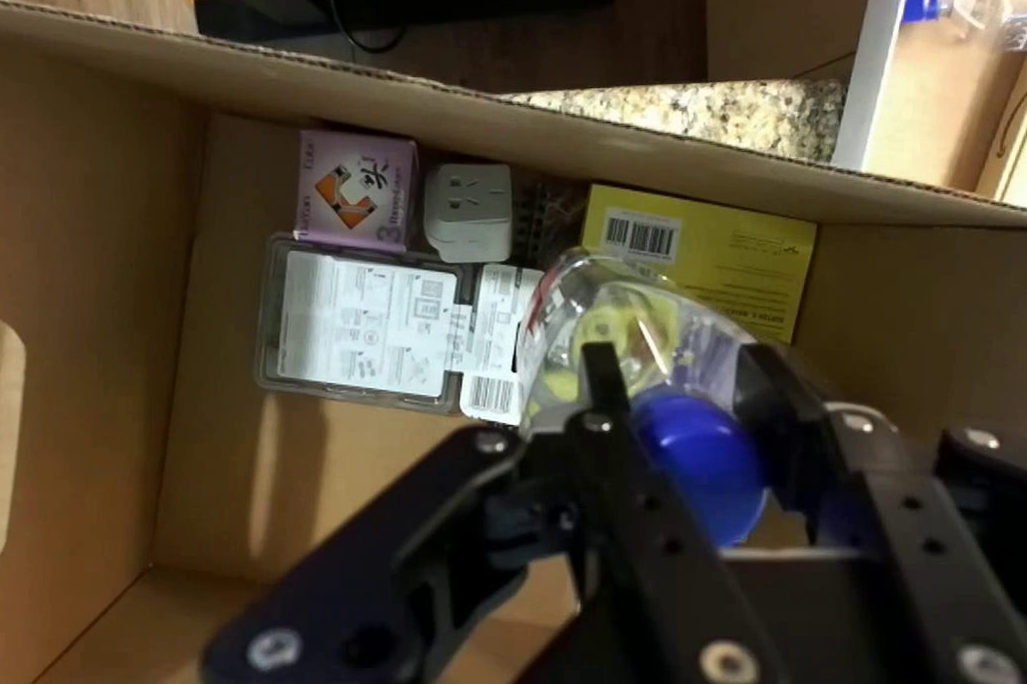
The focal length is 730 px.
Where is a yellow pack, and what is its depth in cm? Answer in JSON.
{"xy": [753, 254], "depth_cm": 44.0}
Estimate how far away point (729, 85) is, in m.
0.473
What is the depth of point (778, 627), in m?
0.084
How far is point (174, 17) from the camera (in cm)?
121.9
